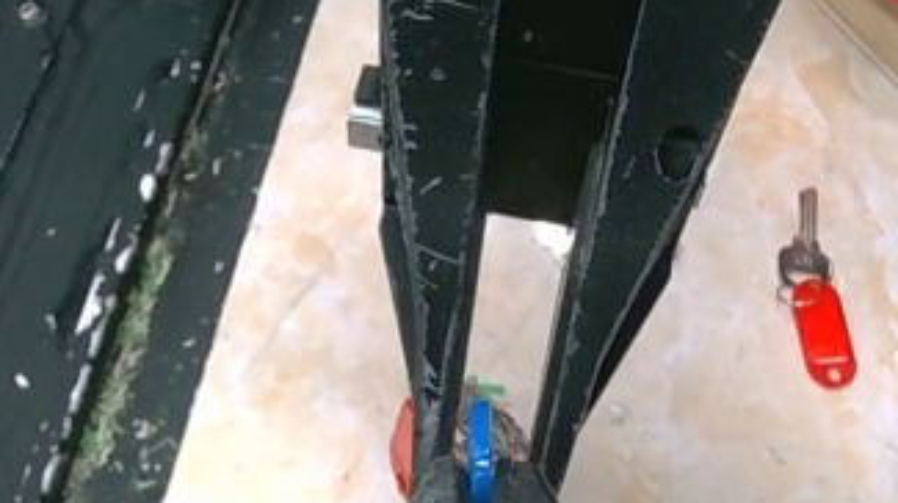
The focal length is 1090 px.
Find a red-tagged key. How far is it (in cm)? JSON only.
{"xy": [819, 316], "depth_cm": 46.1}
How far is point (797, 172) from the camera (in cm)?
49.2
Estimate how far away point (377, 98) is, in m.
0.232
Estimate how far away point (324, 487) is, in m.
0.411
